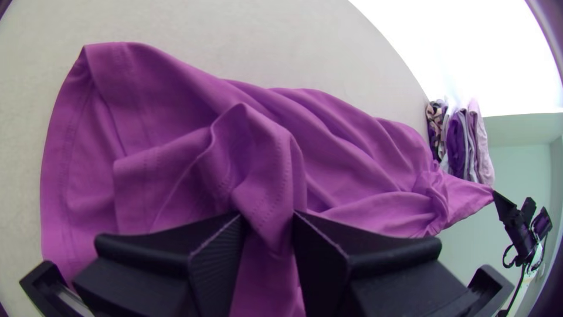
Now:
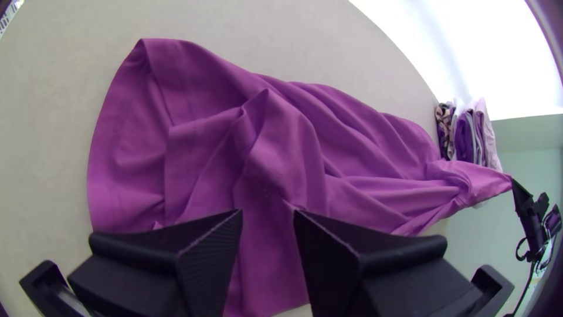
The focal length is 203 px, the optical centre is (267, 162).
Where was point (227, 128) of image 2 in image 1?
[191, 155]
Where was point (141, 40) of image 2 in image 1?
[83, 48]
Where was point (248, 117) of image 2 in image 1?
[219, 140]
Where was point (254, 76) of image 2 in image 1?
[225, 84]
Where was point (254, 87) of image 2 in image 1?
[226, 99]
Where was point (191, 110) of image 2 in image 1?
[146, 135]
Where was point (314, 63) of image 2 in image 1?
[299, 63]
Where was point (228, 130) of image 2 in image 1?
[192, 158]
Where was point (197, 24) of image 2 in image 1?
[158, 20]
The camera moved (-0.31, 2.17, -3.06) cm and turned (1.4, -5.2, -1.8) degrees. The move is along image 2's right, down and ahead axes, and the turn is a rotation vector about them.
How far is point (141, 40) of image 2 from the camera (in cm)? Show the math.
Same point in image 1: (83, 48)
Lens distortion: too large to triangulate
Estimated depth ≈ 10.4 cm
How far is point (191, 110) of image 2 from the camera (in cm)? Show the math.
Same point in image 1: (146, 135)
Lens distortion: too large to triangulate
Estimated depth ≈ 13.1 cm
